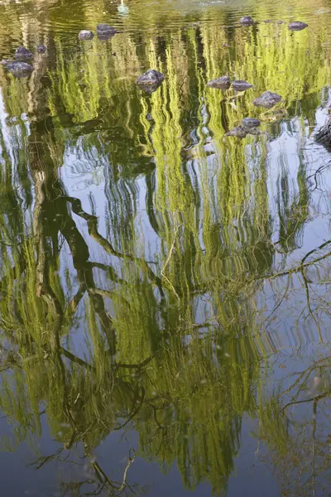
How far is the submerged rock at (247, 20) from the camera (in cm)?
889.8
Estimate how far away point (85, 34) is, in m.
8.523
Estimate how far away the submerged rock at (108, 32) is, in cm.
871.9
